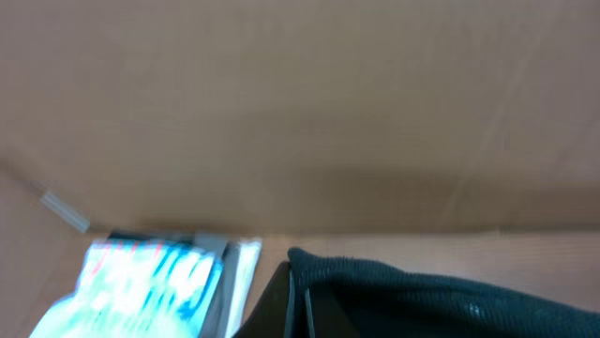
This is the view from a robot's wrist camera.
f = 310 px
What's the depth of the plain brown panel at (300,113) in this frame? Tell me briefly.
Its depth is about 38.9 centimeters.
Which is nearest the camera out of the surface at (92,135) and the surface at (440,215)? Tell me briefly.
It's the surface at (92,135).
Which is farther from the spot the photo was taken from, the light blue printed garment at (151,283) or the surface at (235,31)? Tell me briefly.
The light blue printed garment at (151,283) is further.
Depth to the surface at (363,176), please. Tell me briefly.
48.3 centimeters or so.
